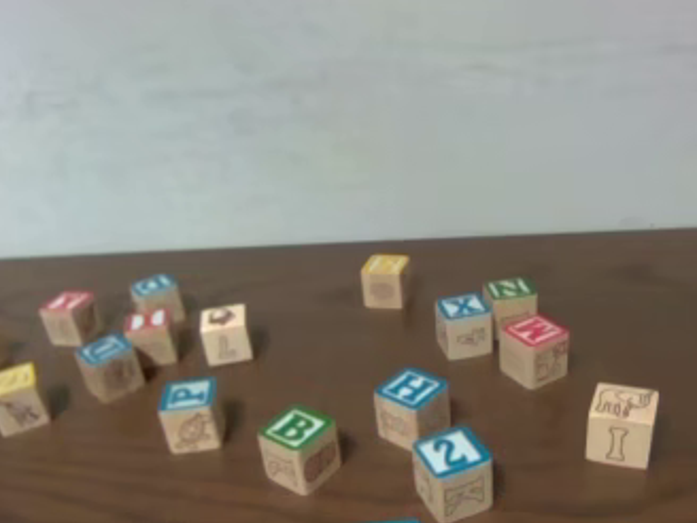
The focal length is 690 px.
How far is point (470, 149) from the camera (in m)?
0.572
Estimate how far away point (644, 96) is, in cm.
53.2
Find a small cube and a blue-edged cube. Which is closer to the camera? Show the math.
Small cube: pixel (621, 413), depth ≈ 33.2 cm
Blue-edged cube: pixel (188, 405), depth ≈ 37.9 cm
Comparison: 33.2 < 37.9
Closer to the camera: small cube
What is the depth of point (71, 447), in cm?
41.1
